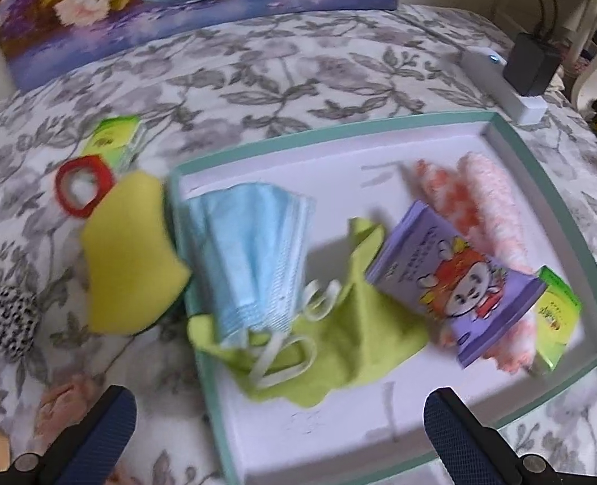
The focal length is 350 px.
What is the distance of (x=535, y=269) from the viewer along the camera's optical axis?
9.11 inches

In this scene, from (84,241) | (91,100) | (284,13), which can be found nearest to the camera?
(84,241)

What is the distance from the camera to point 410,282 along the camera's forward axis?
20.0 centimetres

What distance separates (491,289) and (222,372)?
0.16 metres

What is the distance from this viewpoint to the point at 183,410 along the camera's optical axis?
190 millimetres

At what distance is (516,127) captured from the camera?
12.40 inches

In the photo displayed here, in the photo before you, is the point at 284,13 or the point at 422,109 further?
the point at 284,13

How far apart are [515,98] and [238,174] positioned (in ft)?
1.00

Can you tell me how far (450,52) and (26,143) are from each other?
1.802 ft

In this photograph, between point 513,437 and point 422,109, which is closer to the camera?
point 513,437

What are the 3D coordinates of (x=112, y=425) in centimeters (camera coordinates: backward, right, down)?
(-7.9, -5.3, 5.1)

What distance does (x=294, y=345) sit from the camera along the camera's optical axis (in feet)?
0.64

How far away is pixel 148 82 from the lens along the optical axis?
354 millimetres

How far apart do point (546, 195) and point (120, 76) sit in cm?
48.4

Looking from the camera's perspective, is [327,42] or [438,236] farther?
[327,42]

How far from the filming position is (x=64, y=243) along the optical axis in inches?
9.90

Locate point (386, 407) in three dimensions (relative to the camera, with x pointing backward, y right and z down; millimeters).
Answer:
(-189, 55, 98)

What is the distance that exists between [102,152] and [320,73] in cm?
23.1

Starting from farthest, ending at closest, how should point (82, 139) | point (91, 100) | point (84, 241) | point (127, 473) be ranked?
1. point (91, 100)
2. point (82, 139)
3. point (84, 241)
4. point (127, 473)

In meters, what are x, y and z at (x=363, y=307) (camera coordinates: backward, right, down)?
(-0.188, 0.036, 0.035)

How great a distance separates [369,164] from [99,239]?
0.21 meters

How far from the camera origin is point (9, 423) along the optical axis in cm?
17.5

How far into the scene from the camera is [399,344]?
20.2cm
